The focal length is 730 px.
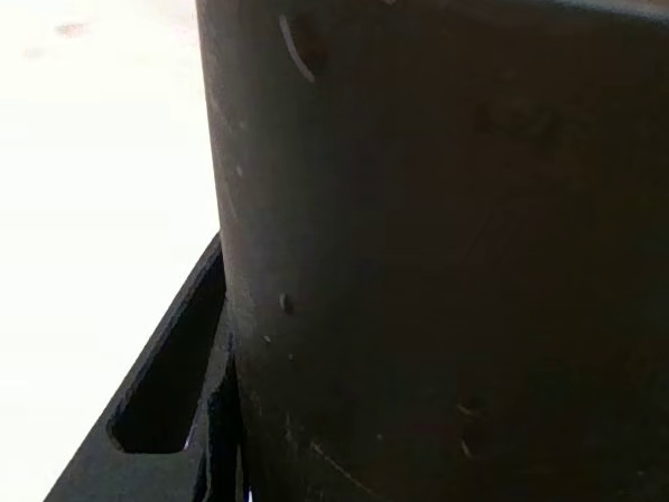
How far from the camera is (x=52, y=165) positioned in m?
0.32

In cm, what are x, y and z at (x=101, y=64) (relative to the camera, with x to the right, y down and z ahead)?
(-12.3, -9.9, 39.9)

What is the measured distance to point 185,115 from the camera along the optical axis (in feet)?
1.19

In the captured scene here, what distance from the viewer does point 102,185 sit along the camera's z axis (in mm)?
308

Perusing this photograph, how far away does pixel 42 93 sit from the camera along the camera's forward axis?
369mm

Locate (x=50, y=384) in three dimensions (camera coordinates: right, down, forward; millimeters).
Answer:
(-82, 39, 218)

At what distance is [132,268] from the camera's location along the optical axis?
26.5cm

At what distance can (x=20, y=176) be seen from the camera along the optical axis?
1.019 feet

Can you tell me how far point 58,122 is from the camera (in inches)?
13.71

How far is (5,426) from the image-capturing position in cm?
20.5

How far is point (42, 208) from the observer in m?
0.29

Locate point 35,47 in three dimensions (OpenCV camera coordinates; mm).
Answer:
(-158, -108, 400)
